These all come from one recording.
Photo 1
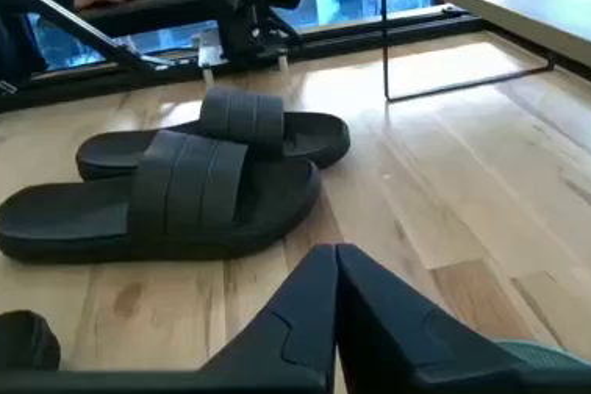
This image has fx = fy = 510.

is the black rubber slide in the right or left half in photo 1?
left
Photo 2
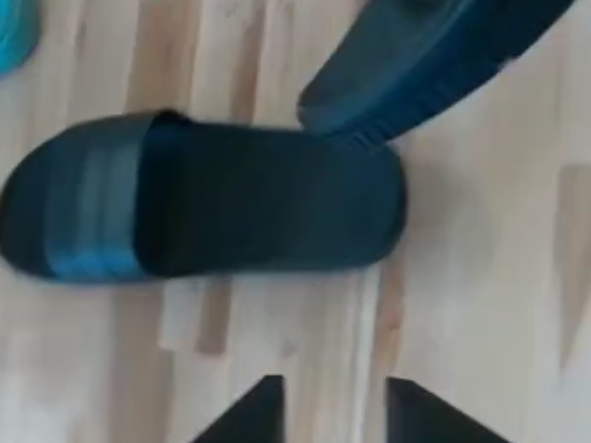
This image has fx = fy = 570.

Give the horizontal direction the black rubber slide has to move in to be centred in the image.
right
